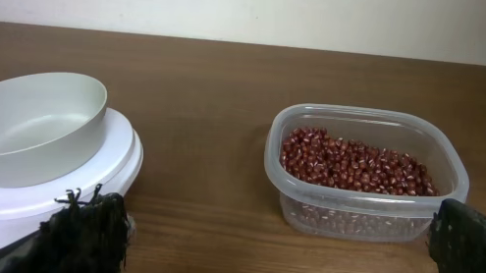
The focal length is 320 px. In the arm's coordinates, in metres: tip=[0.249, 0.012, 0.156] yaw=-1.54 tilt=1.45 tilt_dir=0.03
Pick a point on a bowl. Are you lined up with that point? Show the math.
Bowl: pixel (38, 111)
Going straight down, the gripper lands: below the image
Gap right in the image ≈ -0.238 m
Gap up in the image ≈ 0.194 m
Image right, in the arm's axes = (cos(yaw), sin(yaw)) = (cos(-1.54), sin(-1.54)) = (0.031, -1.000)
Image up, in the arm's axes = (-sin(yaw), cos(yaw)) = (1.000, 0.031)
Move = gap right × image right + gap up × image up = -0.238 × (0.031, -1.000) + 0.194 × (1.000, 0.031) = (0.187, 0.244) m
Target = tip + move = (0.249, 0.012) + (0.187, 0.244) = (0.436, 0.256) m
Length of the move = √(0.187² + 0.244²) = 0.307 m
Lined up (within 0.02 m)? 0.307 ≥ 0.02, so no
